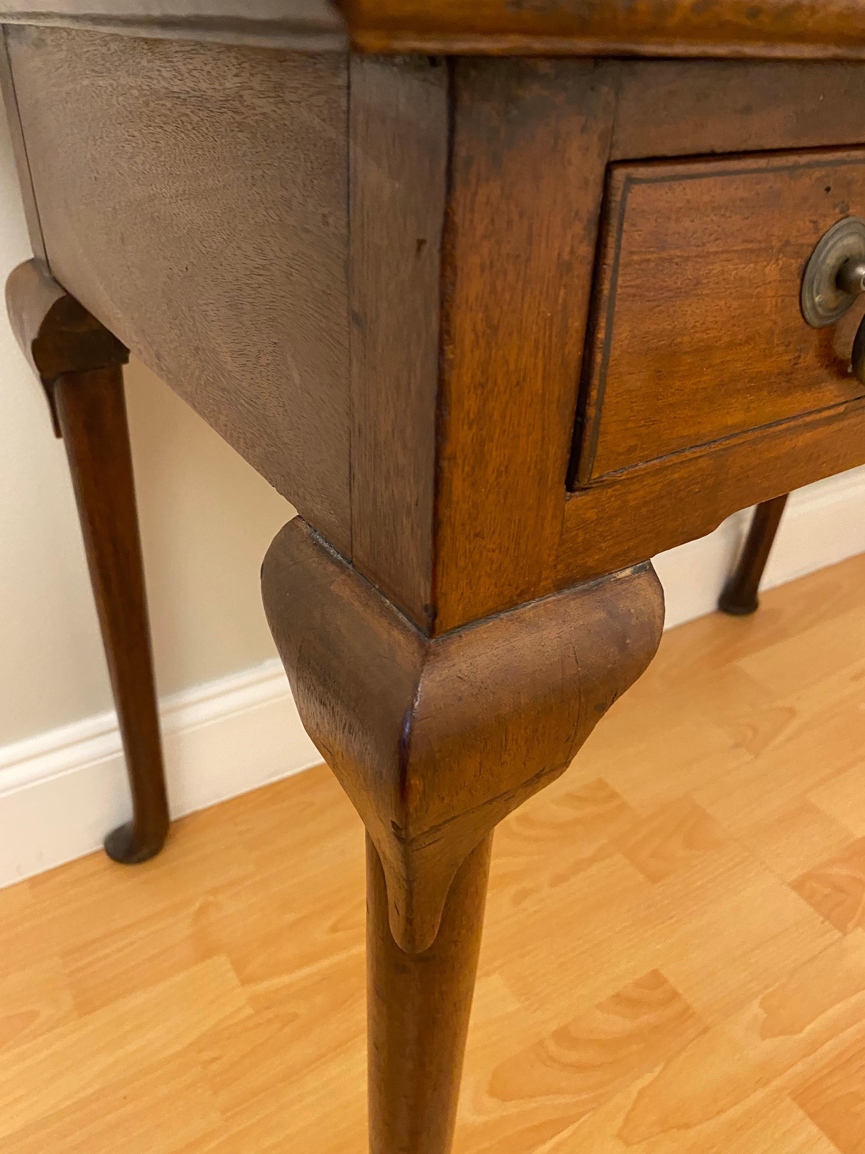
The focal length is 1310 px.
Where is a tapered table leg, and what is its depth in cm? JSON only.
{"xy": [103, 522], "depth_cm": 105.1}
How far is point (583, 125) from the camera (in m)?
0.44
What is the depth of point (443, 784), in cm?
50.7
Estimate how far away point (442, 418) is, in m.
0.45
